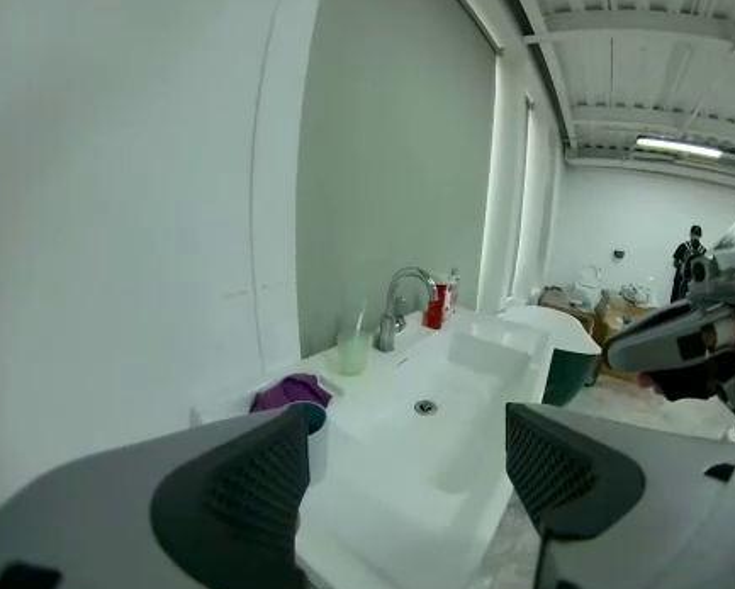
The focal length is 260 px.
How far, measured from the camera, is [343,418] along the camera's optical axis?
54.7 centimetres

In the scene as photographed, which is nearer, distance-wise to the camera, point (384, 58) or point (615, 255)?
point (384, 58)

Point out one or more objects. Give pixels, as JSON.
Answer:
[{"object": "cup", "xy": [311, 415]}]

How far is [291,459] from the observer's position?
7.7 cm

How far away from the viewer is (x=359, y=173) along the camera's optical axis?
2.584 feet

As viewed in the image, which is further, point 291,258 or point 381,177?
point 381,177

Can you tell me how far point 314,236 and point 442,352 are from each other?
23.00 inches

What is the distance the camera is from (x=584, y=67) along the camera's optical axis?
54.87 inches

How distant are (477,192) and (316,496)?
5.481 ft

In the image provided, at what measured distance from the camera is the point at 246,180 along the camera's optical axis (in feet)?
1.430

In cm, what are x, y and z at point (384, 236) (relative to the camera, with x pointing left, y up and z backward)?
(-6.0, 21.5, -93.9)

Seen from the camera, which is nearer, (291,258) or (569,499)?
(569,499)

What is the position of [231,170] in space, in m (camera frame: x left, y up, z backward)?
(0.246, 0.213, -0.411)

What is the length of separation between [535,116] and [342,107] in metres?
2.557

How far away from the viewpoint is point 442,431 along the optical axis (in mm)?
611

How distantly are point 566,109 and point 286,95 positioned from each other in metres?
3.447

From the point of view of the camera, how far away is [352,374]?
0.628 metres

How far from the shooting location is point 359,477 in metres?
0.399
